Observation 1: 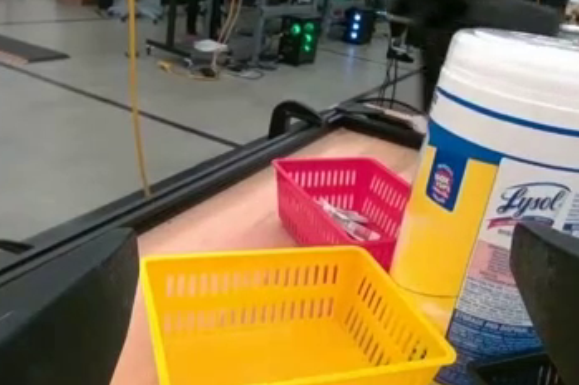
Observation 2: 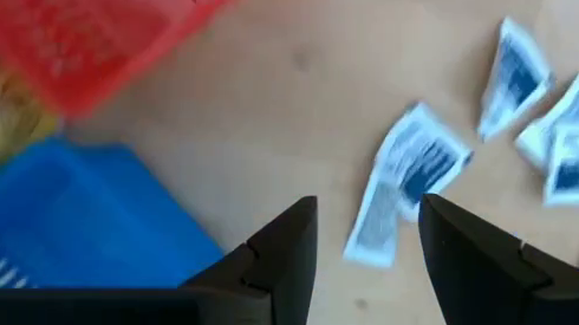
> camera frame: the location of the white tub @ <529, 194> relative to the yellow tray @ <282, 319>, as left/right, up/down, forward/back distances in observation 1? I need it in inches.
right: 4.5, up: 3.5, back: 4.0
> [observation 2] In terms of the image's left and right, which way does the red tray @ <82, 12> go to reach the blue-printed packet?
right
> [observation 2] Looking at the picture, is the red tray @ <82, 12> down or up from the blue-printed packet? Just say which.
up
